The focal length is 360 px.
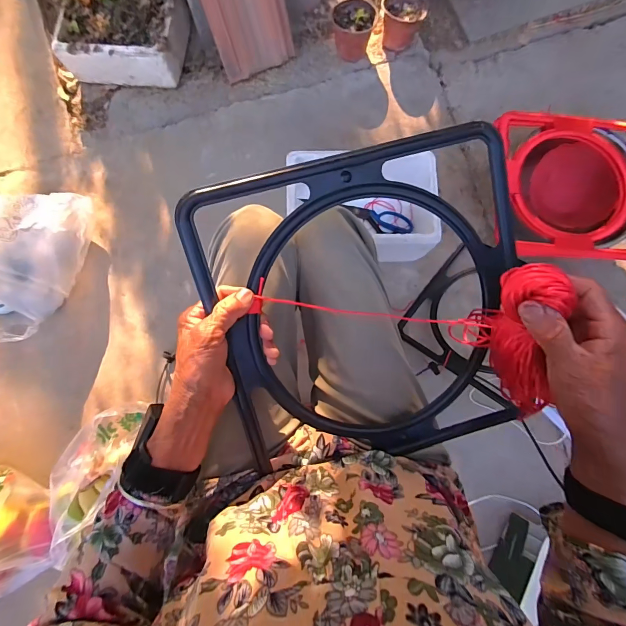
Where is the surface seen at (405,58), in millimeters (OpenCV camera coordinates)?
(264, -728, 1022)

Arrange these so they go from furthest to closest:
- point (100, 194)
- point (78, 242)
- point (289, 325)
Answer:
point (100, 194) → point (78, 242) → point (289, 325)

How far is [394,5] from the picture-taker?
993 millimetres

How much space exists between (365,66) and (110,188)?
78.8 centimetres

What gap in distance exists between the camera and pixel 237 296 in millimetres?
338

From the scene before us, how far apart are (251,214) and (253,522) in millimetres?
316

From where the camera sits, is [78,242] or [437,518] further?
[78,242]

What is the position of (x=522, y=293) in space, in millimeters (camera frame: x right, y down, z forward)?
(166, -15, 282)

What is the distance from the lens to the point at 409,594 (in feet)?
0.729

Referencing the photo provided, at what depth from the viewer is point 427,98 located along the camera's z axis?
1.012m

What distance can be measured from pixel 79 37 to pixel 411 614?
1.348 metres

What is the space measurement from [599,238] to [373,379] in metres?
0.736

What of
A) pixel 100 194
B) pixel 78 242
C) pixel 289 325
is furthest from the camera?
pixel 100 194

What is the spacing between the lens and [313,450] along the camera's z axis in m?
0.410

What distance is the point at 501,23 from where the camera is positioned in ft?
3.652

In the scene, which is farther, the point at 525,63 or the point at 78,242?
the point at 525,63

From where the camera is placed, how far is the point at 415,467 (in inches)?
15.55

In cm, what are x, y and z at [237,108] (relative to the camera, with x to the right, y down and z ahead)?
(-20.3, -55.3, 96.6)

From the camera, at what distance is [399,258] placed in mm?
826

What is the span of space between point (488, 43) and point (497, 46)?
3.1cm

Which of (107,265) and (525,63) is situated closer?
(107,265)

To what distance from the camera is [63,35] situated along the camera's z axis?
0.940 metres

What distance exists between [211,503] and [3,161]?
1.134 meters
